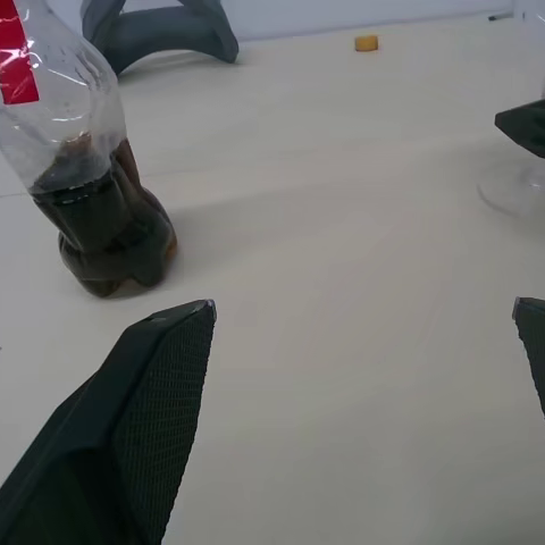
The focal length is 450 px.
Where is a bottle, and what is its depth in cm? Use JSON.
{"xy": [42, 93], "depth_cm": 17.0}
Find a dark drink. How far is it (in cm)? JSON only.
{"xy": [118, 239], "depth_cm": 21.4}
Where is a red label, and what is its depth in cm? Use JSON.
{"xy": [9, 45], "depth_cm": 16.3}
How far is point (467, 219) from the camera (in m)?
0.264
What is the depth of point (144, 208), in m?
0.228
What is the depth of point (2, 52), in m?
0.163
